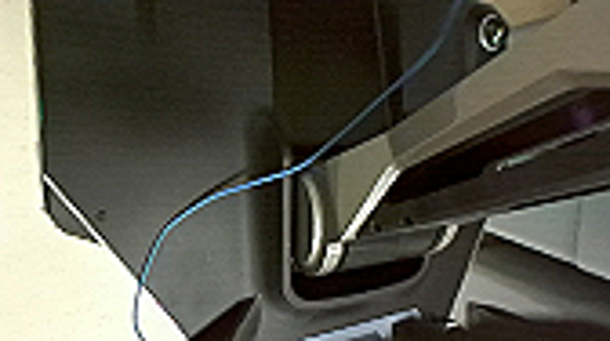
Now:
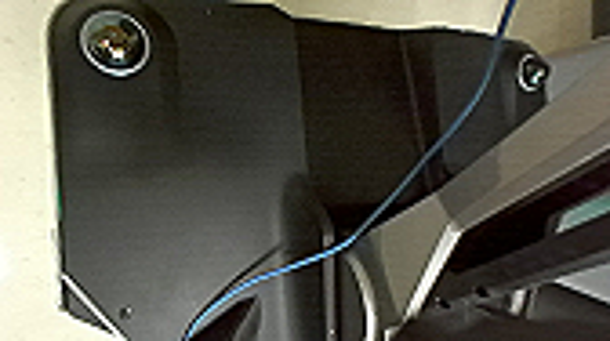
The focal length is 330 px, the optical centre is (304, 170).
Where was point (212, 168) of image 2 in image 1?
[184, 93]
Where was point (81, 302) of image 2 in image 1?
[61, 203]
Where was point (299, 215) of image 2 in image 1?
[264, 142]
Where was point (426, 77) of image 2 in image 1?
[393, 30]
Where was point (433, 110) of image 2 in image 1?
[397, 61]
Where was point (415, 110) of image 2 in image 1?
[382, 62]
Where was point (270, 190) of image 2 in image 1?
[238, 118]
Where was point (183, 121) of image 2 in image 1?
[158, 48]
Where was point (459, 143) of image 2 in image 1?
[419, 93]
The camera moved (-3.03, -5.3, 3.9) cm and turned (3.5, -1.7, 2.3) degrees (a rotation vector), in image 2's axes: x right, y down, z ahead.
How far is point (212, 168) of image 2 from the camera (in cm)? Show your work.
Match in image 1: (184, 93)
Lens distortion: small
Without the rotation = (184, 93) rotated by (-3.5, 1.7, -2.3) degrees = (194, 119)
Shift in y = 119 - 168 = -49 px
Pixels from centre = 119 - 170 = -51 px
Depth = (focal length × move down - pixels from centre × move ahead) / shift = (330 × (-5.3) - (-51) × 3.9) / (-49) = (-1749 - (-198.9)) / (-49) = -1550.1 / (-49) = 31.6 cm
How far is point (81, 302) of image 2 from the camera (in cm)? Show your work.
Match in image 1: (61, 203)
Lens distortion: small
Without the rotation = (61, 203) rotated by (-3.5, 1.7, -2.3) degrees = (76, 232)
Shift in y = 232 - 302 = -70 px
Pixels from centre = 232 - 170 = 62 px
Depth = (focal length × move down - pixels from centre × move ahead) / shift = (330 × (-5.3) - 62 × 3.9) / (-70) = (-1749 - 241.8) / (-70) = -1990.8 / (-70) = 28.4 cm
